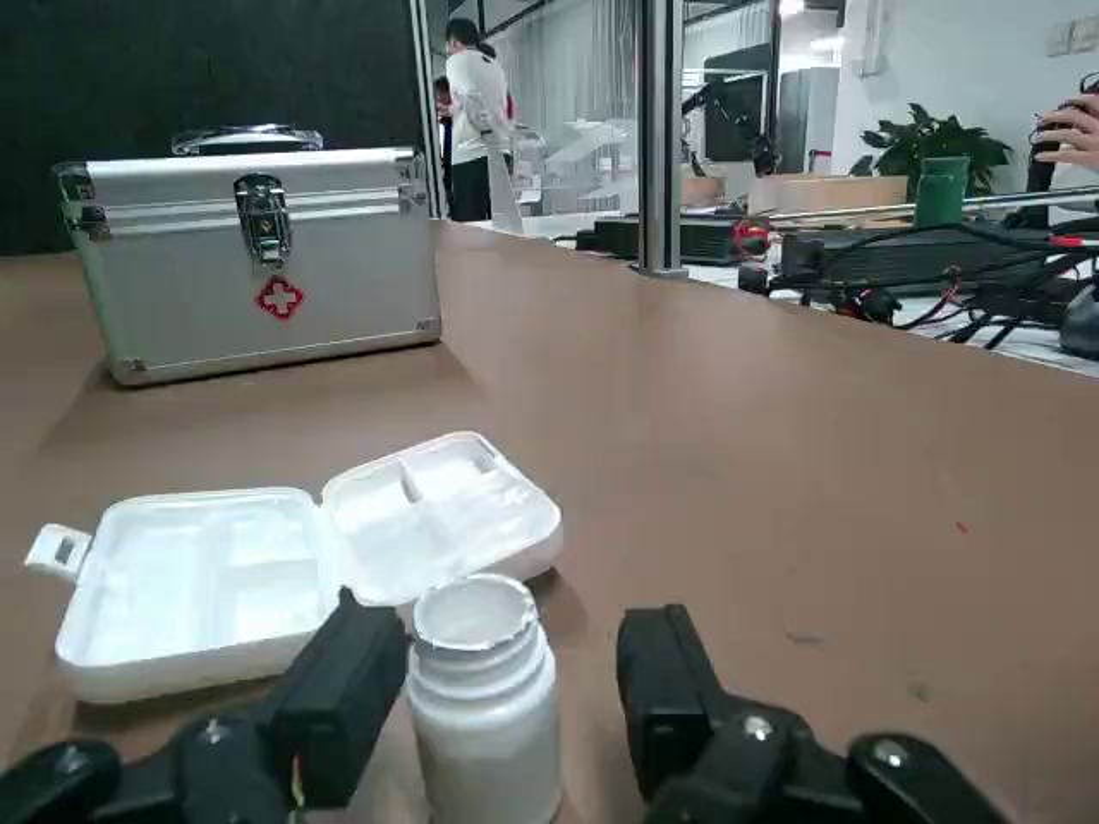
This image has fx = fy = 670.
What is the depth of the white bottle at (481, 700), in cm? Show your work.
Actual span ≈ 2.9 cm
Opposite edges: (410, 705), (554, 696)
Apparent span = sqrt((554 - 410)^2 + (705 - 696)^2) = 144 px
Depth = focal length * actual span / apparent span = 670 * 2.9 / 144 = 13.5 cm
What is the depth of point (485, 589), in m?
0.146
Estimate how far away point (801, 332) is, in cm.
54.9
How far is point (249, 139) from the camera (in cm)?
49.9
